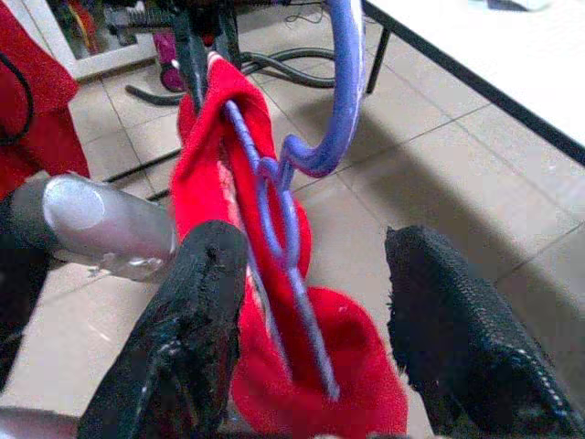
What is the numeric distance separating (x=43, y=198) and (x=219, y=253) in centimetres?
35.7

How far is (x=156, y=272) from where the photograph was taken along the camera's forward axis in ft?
1.470

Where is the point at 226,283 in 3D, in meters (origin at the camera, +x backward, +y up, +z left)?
(-0.079, -0.015, 0.014)

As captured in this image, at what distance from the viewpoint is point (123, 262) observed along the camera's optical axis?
40.9cm

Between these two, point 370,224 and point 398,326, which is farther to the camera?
point 370,224

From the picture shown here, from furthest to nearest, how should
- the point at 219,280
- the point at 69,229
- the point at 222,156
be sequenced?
the point at 69,229 > the point at 222,156 > the point at 219,280

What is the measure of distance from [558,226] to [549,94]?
0.919 m

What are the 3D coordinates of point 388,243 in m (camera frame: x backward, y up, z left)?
(-0.100, -0.008, -0.027)

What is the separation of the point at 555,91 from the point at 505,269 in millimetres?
779

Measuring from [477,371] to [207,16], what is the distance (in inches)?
8.74

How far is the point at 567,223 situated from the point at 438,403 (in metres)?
1.292

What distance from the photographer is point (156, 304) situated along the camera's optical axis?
6.7 centimetres

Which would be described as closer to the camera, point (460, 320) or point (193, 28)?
point (460, 320)

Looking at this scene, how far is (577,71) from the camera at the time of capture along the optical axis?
1.246 ft

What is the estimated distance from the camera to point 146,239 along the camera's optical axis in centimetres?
42.0

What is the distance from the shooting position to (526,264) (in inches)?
39.92

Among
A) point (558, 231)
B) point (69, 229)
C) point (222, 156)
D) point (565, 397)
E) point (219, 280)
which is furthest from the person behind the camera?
point (558, 231)

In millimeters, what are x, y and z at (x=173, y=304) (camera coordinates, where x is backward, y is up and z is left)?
(-66, -16, 21)

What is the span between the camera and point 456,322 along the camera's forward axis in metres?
0.065

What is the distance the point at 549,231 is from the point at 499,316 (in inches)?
48.99

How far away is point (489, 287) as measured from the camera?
0.227 ft

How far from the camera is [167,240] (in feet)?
1.468

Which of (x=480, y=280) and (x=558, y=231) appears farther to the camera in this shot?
(x=558, y=231)
